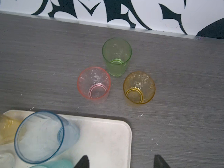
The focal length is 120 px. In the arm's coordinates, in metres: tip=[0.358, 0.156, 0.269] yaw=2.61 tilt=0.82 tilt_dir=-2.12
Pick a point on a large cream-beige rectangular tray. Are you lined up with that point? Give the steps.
Large cream-beige rectangular tray: at (106, 132)
Going straight down, the gripper lands at: (123, 145)
Offset right in the image ≈ -0.050 m
Offset up in the image ≈ 0.031 m
Image right, in the arm's axes = (cos(yaw), sin(yaw)) = (cos(2.61), sin(2.61)) = (-0.862, 0.507)
Image up, in the arm's axes = (-sin(yaw), cos(yaw)) = (-0.507, -0.862)
Move = offset right × image right + offset up × image up = -0.050 × (-0.862, 0.507) + 0.031 × (-0.507, -0.862) = (0.027, -0.052) m
Goal = tip + move = (0.358, 0.156) + (0.027, -0.052) = (0.385, 0.104) m
Distance to move = √(0.027² + (-0.052)²) = 0.059 m
Lined up (within 0.02 m)? 0.059 ≥ 0.02, so no
